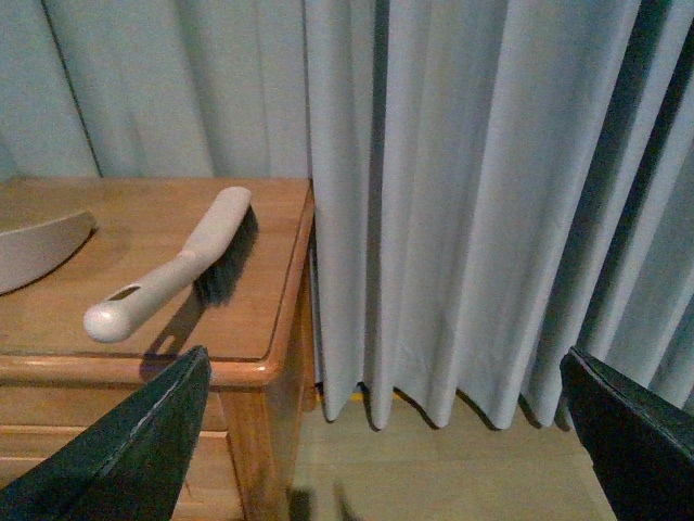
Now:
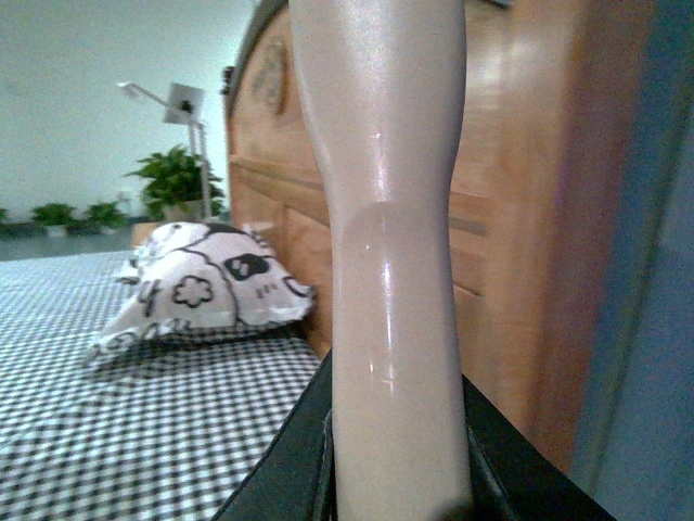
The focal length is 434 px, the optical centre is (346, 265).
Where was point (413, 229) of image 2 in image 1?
moved
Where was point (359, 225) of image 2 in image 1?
moved
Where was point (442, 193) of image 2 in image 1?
moved
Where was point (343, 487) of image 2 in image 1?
moved
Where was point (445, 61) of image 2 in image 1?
moved
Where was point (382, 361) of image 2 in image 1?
moved
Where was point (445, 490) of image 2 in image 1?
moved
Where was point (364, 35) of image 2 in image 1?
moved
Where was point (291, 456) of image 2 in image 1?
on the gripper
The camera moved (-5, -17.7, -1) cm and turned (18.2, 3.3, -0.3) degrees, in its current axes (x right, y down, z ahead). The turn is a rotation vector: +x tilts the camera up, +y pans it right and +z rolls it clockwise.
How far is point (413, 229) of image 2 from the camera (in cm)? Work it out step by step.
Match in image 1: it moved, so can't triangulate
Depth by eye ≈ 8.1 cm
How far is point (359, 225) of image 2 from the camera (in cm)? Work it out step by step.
Match in image 1: it moved, so can't triangulate
Depth by eye ≈ 8.3 cm
